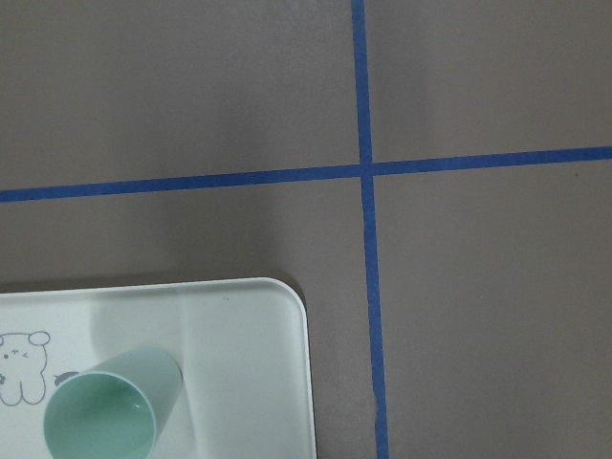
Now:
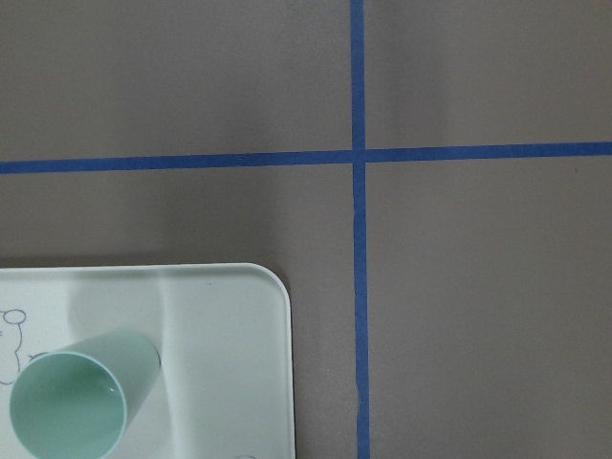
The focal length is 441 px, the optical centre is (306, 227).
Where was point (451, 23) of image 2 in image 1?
[450, 39]
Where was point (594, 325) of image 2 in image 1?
[600, 324]
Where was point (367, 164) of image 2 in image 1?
[375, 177]
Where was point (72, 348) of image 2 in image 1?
[100, 368]
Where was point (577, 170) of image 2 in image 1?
[577, 175]
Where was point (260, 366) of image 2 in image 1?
[279, 377]
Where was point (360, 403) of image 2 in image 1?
[378, 408]
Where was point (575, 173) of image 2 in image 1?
[575, 178]
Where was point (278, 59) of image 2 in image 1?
[285, 80]
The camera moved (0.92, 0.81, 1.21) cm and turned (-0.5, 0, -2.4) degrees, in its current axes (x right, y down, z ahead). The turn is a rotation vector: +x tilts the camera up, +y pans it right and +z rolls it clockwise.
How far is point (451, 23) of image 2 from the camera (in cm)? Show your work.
In image 1: (450, 39)
Lens distortion: small
Corrected for the turn = (450, 39) rotated by (0.5, 0, 2.4) degrees = (458, 41)
Shift in y = 41 − 23 = 18 px
Pixels from centre = 41 − 227 = -186 px
Depth = (focal length × move down − pixels from centre × move ahead) ÷ shift = (441 × 0.81 − (-186) × 1.21) ÷ 18 = (357.21 − (-225.06)) ÷ 18 = 582.27 ÷ 18 = 32.3 cm
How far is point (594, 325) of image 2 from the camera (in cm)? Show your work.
In image 1: (600, 324)
Lens distortion: small
Corrected for the turn = (600, 324) rotated by (0.5, 0, 2.4) degrees = (595, 332)
Shift in y = 332 − 325 = 7 px, too small to triangulate
Depth ≈ 34.1 cm
